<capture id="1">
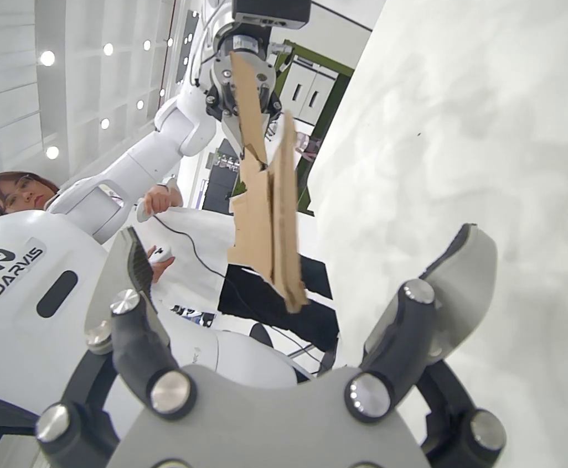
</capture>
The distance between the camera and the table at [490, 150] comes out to 9.1 inches.
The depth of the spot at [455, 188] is 10.3 inches.
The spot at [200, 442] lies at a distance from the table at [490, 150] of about 11.8 inches.
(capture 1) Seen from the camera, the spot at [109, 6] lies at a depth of 154.0 inches.
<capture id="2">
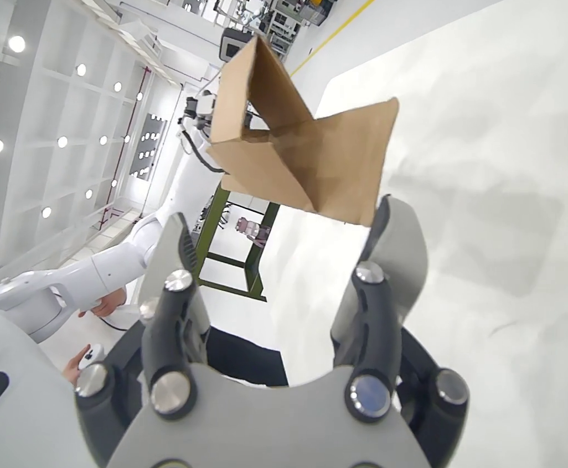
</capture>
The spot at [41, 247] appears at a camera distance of 201.2 inches.
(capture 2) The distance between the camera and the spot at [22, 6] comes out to 110.3 inches.
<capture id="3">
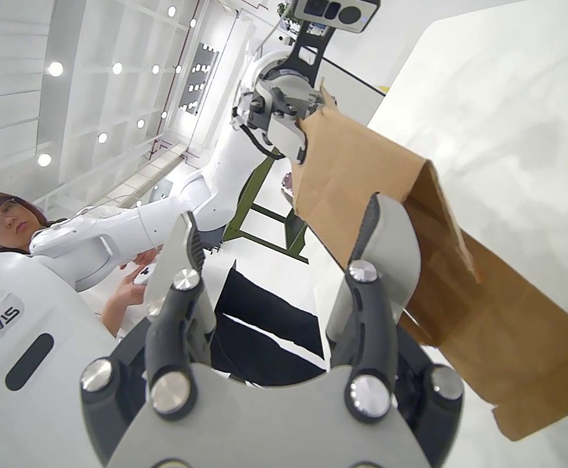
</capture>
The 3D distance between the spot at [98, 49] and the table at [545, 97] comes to 226.6 inches.
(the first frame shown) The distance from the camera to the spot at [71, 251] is 14.4 inches.
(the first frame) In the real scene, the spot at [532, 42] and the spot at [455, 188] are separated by 5.8 inches, point to point.
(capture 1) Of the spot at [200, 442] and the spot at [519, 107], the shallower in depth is the spot at [200, 442].
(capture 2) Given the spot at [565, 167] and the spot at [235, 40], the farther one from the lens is the spot at [235, 40].
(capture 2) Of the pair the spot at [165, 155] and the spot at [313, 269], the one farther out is the spot at [165, 155].
